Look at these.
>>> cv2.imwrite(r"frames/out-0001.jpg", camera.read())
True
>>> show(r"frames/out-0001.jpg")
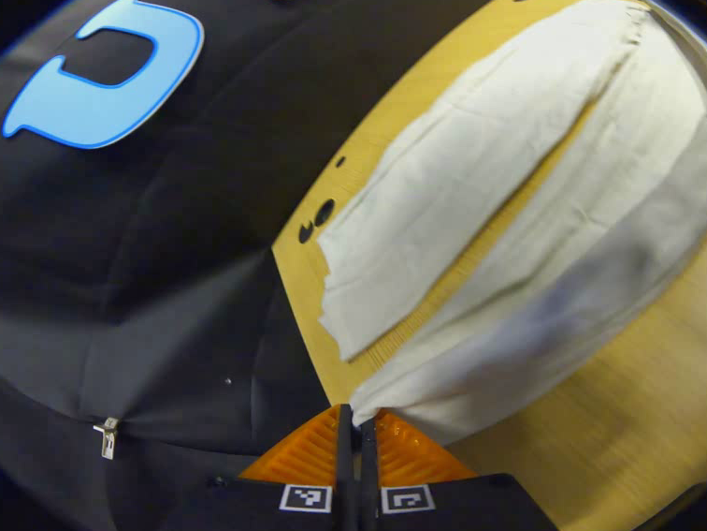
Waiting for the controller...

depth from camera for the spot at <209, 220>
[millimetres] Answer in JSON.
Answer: {"value_mm": 506}
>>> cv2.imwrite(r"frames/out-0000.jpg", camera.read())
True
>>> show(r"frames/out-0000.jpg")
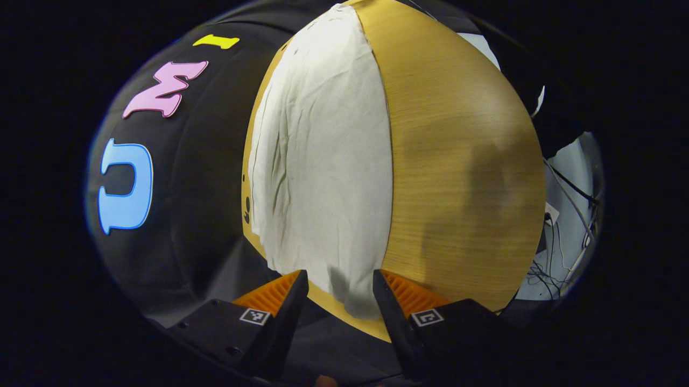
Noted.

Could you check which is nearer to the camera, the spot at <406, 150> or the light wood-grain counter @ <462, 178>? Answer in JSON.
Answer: {"value": "light wood-grain counter @ <462, 178>"}
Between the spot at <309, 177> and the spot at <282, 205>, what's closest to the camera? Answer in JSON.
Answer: {"value": "spot at <309, 177>"}
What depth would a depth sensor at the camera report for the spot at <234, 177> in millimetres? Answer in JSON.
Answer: {"value_mm": 518}
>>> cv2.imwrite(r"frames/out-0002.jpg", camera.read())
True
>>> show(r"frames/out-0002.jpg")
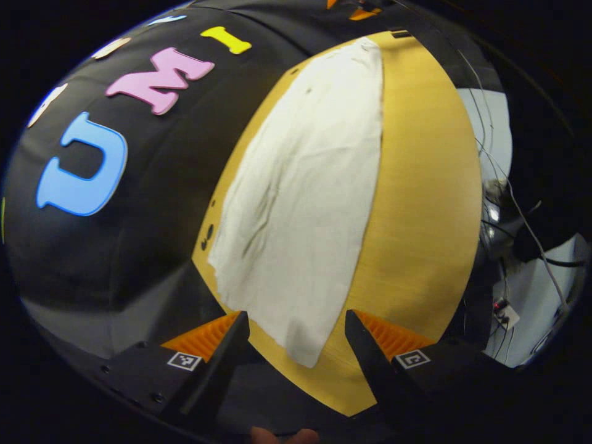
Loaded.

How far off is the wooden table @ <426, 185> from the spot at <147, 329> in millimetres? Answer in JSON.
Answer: {"value_mm": 719}
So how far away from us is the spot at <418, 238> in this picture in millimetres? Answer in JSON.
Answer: {"value_mm": 161}
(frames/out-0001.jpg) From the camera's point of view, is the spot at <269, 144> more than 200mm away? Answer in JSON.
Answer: {"value": true}
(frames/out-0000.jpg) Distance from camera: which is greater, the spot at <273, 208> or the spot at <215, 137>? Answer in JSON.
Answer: {"value": "spot at <215, 137>"}
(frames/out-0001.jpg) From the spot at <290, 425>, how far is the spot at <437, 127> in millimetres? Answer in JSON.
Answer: {"value_mm": 630}
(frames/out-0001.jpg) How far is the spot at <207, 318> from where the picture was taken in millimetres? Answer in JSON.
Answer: {"value_mm": 550}
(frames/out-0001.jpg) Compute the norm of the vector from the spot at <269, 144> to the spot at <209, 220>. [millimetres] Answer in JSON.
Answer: {"value_mm": 193}
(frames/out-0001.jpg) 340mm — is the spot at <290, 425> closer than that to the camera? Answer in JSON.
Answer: {"value": false}
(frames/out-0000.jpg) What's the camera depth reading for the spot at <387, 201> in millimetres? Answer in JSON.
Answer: {"value_mm": 141}
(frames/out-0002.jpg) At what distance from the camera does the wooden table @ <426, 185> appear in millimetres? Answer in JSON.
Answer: {"value_mm": 169}
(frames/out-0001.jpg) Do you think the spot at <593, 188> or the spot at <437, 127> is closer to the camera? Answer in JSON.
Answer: {"value": "spot at <593, 188>"}
